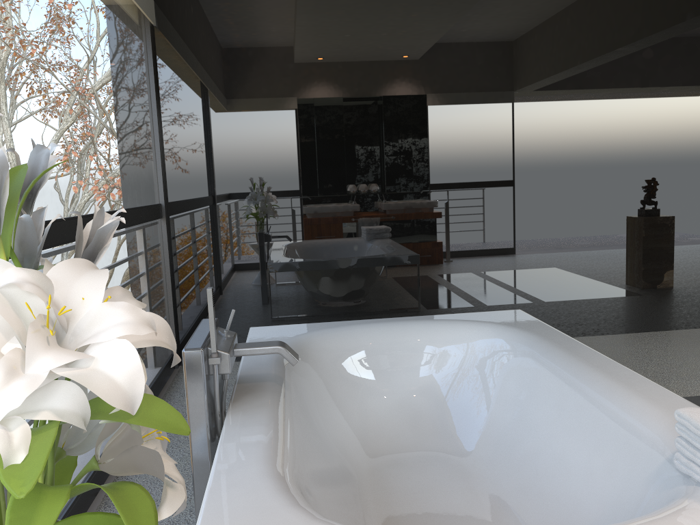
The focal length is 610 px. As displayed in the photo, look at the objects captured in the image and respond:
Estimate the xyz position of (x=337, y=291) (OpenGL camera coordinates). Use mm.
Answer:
(-85, -237, -4086)

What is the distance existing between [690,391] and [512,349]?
131 cm

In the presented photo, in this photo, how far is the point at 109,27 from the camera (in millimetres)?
5849

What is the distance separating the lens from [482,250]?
163 inches

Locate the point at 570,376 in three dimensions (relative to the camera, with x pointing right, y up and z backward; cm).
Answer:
(76, -41, -208)

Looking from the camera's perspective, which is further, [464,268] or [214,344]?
[464,268]

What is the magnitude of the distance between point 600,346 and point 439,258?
3.99 feet

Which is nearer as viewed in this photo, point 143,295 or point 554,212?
point 554,212

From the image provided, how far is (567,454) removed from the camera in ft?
6.39

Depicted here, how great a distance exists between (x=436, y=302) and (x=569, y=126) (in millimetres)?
1497

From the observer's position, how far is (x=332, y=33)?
3.88m

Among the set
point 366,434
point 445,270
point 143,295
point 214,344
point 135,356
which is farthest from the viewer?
point 143,295

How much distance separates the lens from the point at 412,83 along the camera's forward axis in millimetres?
3972

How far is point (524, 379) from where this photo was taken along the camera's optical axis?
7.85ft

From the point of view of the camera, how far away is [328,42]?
3.89m

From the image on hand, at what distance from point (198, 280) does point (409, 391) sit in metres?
1.84

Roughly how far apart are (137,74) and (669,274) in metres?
5.30

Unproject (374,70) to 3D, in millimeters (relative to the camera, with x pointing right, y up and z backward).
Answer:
(162, 1211, -3940)

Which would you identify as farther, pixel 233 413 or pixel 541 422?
pixel 541 422

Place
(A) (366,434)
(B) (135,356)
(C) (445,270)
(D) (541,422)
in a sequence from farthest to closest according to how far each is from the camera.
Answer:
(C) (445,270) > (A) (366,434) > (D) (541,422) > (B) (135,356)

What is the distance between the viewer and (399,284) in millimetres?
4123

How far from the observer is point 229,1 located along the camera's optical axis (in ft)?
12.5

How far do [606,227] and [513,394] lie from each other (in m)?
2.24
